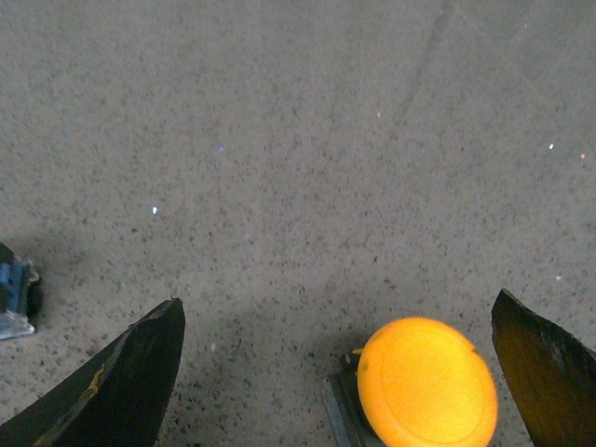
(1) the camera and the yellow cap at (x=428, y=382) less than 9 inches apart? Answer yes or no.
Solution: Yes.
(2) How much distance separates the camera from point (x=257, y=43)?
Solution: About 330 millimeters.
